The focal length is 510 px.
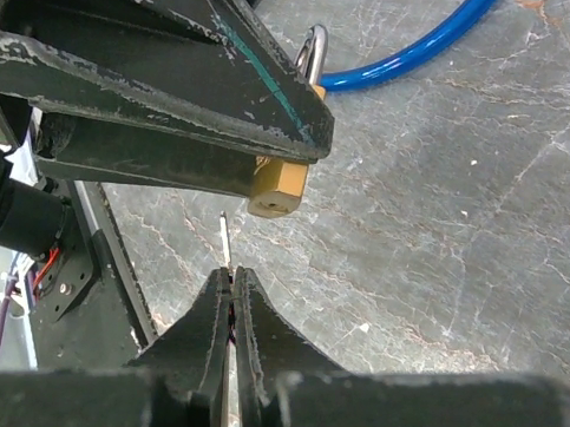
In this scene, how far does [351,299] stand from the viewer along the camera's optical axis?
0.27 metres

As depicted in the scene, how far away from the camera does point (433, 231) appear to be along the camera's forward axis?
0.838 feet

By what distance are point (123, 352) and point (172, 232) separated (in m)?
0.10

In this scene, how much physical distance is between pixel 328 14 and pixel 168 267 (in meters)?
0.21

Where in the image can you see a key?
[224,236]

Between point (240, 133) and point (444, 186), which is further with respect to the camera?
point (444, 186)

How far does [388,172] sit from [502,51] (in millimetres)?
82

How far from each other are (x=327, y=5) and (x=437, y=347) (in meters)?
0.25

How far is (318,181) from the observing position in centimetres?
31.1

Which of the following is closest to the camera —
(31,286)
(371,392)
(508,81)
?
(371,392)

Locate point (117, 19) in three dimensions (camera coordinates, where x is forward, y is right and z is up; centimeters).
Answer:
(11.6, -3.9, 4.5)

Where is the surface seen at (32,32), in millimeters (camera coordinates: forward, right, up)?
(107, -55, 40)

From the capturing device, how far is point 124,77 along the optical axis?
4.49 inches

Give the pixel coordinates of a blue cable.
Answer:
(425, 41)

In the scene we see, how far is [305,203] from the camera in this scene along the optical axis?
312mm

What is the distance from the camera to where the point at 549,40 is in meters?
0.26

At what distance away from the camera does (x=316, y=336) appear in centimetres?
27.4

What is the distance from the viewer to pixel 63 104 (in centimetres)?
11.0

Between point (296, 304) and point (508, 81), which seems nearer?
point (508, 81)
